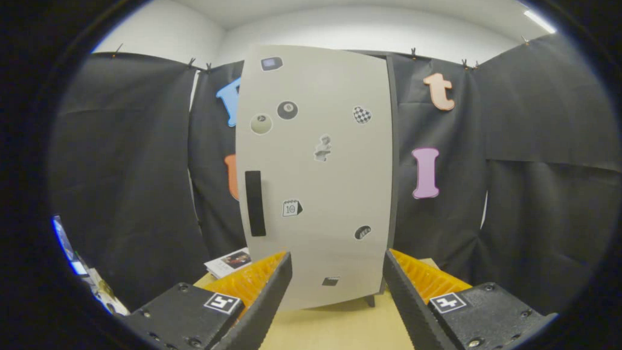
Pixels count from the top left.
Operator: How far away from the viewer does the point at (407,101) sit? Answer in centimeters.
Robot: ~91.7 cm
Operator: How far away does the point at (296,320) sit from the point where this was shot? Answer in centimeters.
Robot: ~51.3 cm
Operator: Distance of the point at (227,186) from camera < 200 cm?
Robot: yep
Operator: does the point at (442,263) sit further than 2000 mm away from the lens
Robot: nope
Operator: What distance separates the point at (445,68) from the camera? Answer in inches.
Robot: ~32.8 in
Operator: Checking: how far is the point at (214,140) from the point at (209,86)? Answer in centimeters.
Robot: ~47.2 cm
